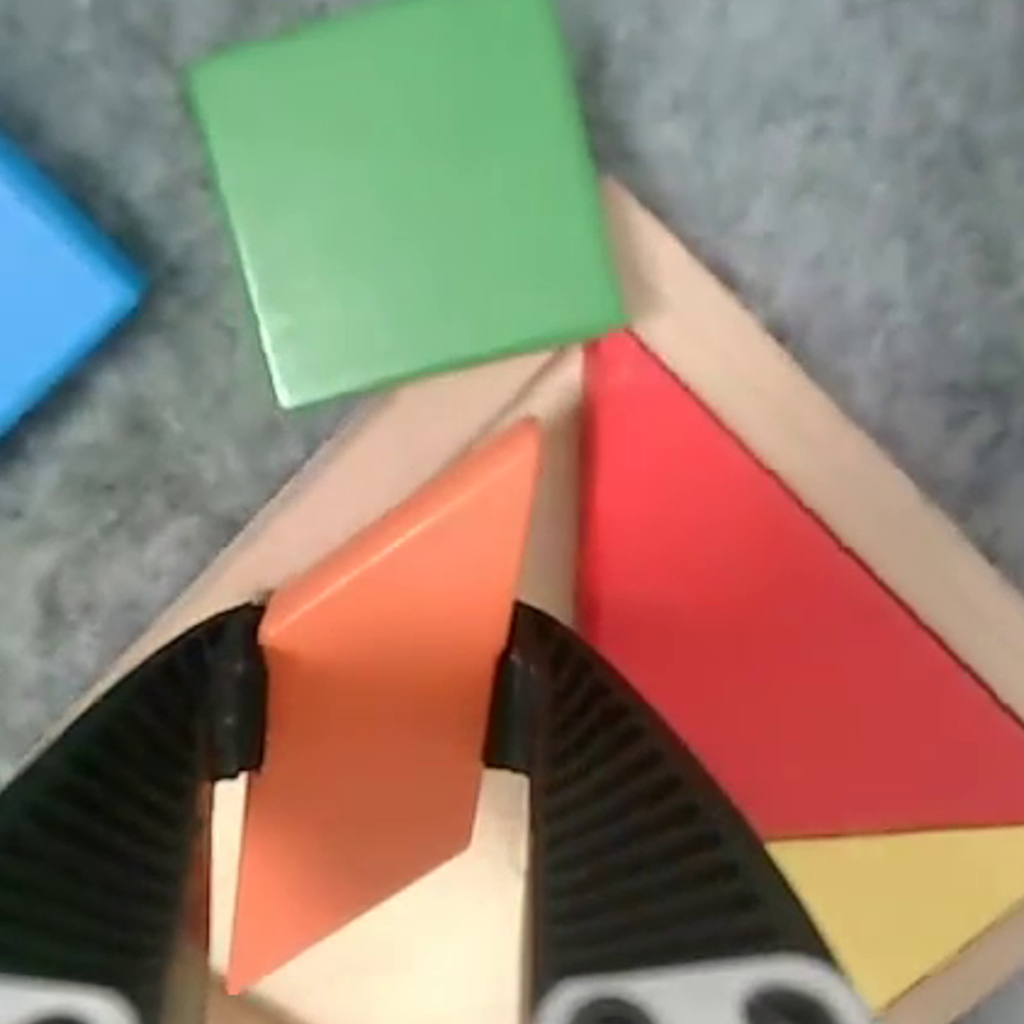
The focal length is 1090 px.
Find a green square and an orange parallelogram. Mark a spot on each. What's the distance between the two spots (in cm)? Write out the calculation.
Green square: at (400, 181), depth ~ 10.8 cm
Orange parallelogram: at (409, 543), depth ~ 11.2 cm
Offset across the image ~ 3.6 cm
Depth offset = 11.2 - 10.8 = 0.4 cm
Straight-line distance = sqrt(offset across the image**2 + depth offset**2) = sqrt(3.6**2 + 0.4**2) = 3.6 cm
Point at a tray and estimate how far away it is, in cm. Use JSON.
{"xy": [852, 497], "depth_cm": 12.8}
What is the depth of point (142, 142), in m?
0.117
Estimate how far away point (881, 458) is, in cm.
12.7
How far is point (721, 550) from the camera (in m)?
0.129
